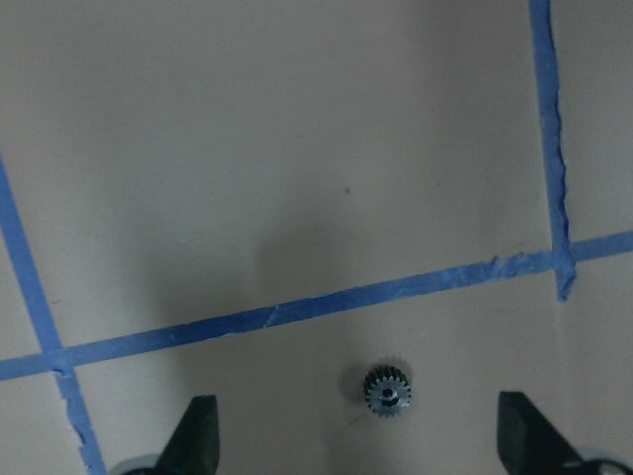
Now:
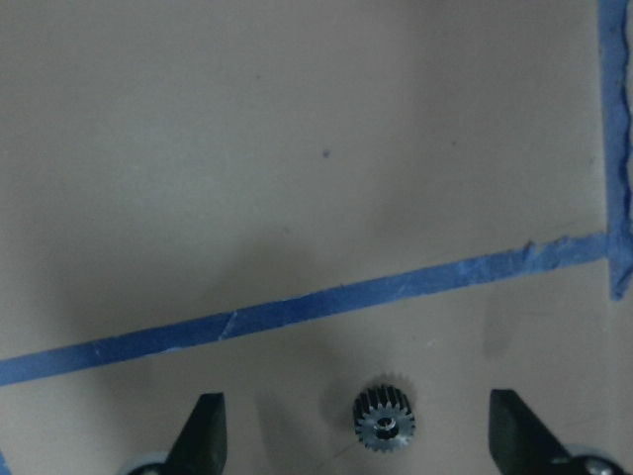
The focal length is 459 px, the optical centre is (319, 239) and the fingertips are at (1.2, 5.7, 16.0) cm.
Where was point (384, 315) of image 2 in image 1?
[388, 310]
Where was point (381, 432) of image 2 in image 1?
[385, 402]
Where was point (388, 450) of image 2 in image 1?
[390, 415]
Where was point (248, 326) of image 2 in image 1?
[286, 317]
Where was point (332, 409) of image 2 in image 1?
[348, 384]
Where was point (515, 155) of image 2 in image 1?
[483, 193]
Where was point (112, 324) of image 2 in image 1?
[185, 314]
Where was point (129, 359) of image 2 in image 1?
[196, 342]
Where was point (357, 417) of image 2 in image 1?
[367, 388]
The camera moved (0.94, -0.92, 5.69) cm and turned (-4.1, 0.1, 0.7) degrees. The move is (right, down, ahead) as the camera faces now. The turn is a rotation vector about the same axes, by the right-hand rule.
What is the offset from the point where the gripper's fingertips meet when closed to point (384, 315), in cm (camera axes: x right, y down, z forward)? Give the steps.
In image 1: (388, 310)
Lens distortion: small
Corrected for the turn = (388, 310) rotated by (4.1, -0.1, -0.7) degrees = (387, 276)
Parallax in y = 276 - 315 = -39 px
Pixels from centre = 276 - 239 = 37 px
Depth = (focal length × move down - pixels from centre × move ahead) / parallax = (459 × (-0.92) - 37 × 5.69) / (-39) = (-422.28 - 210.53) / (-39) = -632.81 / (-39) = 16.2 cm
Right of the camera = (x - centre x) × depth / focal length = (384 - 319) × 16.2 / 459 = 2.3 cm
Down from the camera = (y - centre y) × depth / focal length = (315 - 239) × 16.2 / 459 = 2.7 cm
Offset = (right, down, depth) - fingertips = (2.3, 2.7, 16.2) - (1.2, 5.7, 16.0) = (1.1, -3.0, 0.2) cm
Between the fingers? no
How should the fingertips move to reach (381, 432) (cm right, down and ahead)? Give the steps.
In image 1: (385, 402)
Lens distortion: small
Corrected for the turn = (385, 402) rotated by (4.1, -0.1, -0.7) degrees = (384, 365)
Parallax in y = 365 - 432 = -67 px
Pixels from centre = 365 - 239 = 126 px
Depth = (focal length × move down - pixels from centre × move ahead) / parallax = (459 × (-0.92) - 126 × 5.69) / (-67) = (-422.28 - 716.94) / (-67) = -1139.22 / (-67) = 17.0 cm
Right of the camera = (x - centre x) × depth / focal length = (381 - 319) × 17.0 / 459 = 2.3 cm
Down from the camera = (y - centre y) × depth / focal length = (432 - 239) × 17.0 / 459 = 7.1 cm
Offset = (right, down, depth) - fingertips = (2.3, 7.1, 17.0) - (1.2, 5.7, 16.0) = (1.1, 1.4, 1.0) cm
Between the fingers? maybe
